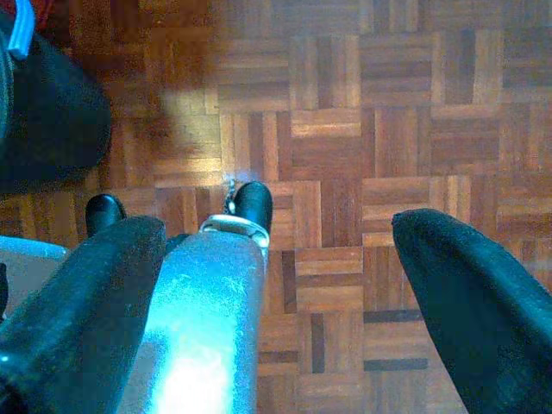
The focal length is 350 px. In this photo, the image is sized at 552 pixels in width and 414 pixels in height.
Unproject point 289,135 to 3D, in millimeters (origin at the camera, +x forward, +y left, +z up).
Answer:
(636, -24, 122)

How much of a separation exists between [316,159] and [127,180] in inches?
13.71

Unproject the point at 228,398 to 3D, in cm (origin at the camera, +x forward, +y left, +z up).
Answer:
(10.8, 1.5, -6.1)

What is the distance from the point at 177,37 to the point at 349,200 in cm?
42.2

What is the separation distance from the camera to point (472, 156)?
25.27 inches

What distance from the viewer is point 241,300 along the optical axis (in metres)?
0.151

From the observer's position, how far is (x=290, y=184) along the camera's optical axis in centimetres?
64.7

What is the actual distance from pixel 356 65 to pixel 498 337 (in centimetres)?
62.7

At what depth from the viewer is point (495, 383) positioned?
65 millimetres

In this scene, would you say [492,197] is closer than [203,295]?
No

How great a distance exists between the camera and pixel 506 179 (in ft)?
2.124

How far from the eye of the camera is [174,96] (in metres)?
0.623

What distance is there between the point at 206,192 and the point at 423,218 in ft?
1.913

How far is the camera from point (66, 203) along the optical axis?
642mm

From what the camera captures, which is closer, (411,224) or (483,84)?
(411,224)

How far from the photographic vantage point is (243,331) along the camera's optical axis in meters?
0.135

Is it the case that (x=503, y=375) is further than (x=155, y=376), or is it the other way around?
(x=155, y=376)

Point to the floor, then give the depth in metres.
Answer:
(362, 103), 0.629 metres
